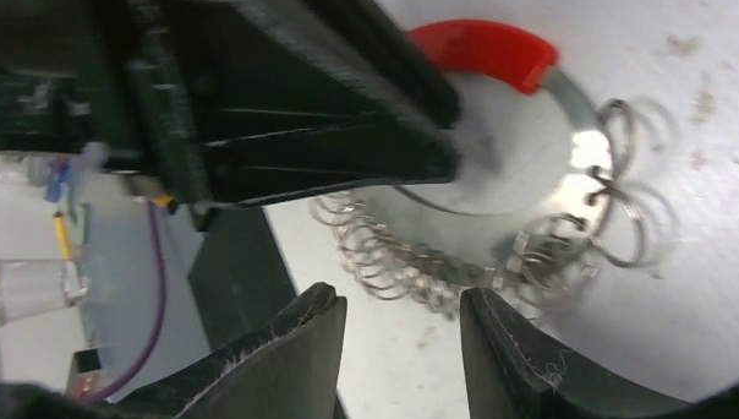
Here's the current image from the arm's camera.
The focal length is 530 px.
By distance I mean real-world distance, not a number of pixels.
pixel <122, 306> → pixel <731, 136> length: 61.4 cm.
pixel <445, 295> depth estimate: 20.4 cm.
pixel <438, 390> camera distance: 21.0 cm.
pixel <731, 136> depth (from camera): 12.3 cm.
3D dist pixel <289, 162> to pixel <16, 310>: 69.9 cm.
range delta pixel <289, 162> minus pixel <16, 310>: -53.7 cm.
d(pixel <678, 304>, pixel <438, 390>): 10.5 cm.
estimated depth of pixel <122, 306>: 60.5 cm.
